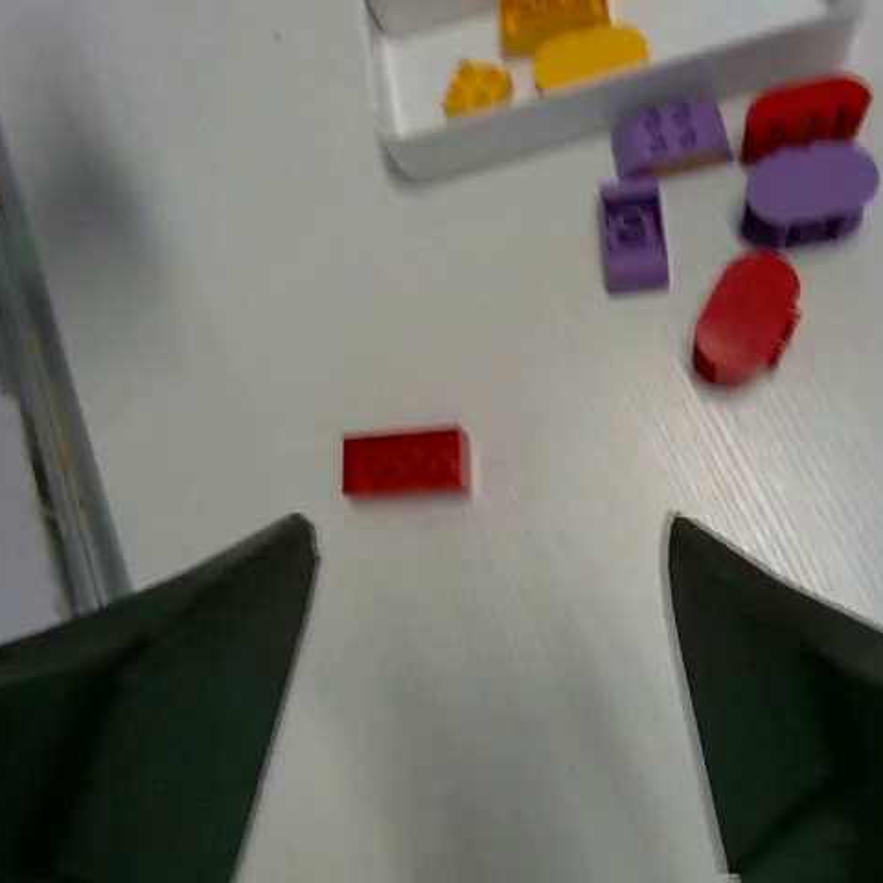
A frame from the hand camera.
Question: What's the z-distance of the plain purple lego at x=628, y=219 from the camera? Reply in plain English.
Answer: Measured from the camera, the plain purple lego at x=628, y=219 is 38.2 centimetres away.

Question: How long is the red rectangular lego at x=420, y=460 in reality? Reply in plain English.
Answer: The physical length of the red rectangular lego at x=420, y=460 comes to roughly 6.8 centimetres.

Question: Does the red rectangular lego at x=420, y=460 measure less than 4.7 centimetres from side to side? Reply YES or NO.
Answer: YES

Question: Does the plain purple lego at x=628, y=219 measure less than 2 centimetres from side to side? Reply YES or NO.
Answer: NO

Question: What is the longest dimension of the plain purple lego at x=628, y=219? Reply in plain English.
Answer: The true length of the plain purple lego at x=628, y=219, not its pixel size, is 5.9 centimetres.

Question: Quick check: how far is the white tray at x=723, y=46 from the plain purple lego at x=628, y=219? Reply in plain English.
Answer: Measured in 3D, the distance from the white tray at x=723, y=46 to the plain purple lego at x=628, y=219 is 9.8 centimetres.

